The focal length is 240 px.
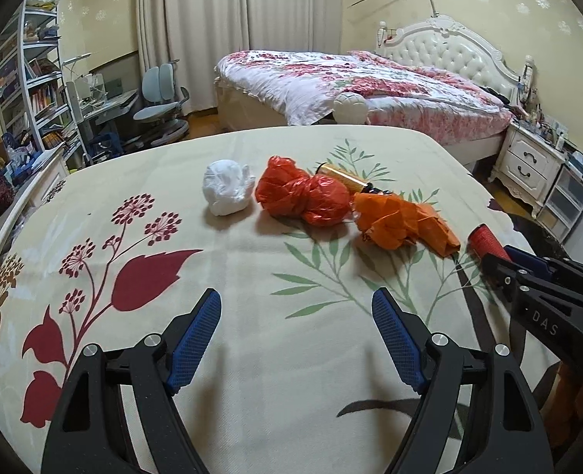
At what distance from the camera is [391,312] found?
0.303 feet

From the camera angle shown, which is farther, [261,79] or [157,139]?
[157,139]

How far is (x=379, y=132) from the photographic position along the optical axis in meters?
0.338

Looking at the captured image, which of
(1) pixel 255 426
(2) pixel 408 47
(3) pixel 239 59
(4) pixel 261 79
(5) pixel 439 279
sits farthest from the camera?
(2) pixel 408 47

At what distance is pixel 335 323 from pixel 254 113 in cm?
112.9

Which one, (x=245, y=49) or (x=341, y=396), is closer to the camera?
(x=341, y=396)

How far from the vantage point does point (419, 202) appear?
213 mm

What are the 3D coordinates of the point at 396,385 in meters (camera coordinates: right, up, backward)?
(0.057, -0.082, -0.103)

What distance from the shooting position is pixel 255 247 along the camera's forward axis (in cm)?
17.7

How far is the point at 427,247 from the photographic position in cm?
17.2

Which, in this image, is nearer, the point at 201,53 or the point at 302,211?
the point at 302,211

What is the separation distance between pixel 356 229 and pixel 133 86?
2883 millimetres

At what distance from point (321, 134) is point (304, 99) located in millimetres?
337

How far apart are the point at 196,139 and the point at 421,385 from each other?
394mm

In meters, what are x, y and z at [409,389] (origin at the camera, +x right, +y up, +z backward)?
(0.065, -0.085, -0.100)

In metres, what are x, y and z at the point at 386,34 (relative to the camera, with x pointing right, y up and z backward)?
(1.115, 2.409, -1.906)

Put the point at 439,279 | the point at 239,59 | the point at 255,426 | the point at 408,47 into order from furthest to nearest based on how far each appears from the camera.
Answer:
the point at 408,47 → the point at 239,59 → the point at 439,279 → the point at 255,426

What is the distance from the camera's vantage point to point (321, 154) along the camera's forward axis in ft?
0.918

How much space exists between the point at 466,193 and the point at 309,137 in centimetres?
22.4

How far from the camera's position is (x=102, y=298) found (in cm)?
14.2

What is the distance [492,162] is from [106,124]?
3.516 metres

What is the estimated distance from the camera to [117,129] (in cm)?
188.8

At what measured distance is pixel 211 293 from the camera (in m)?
0.110
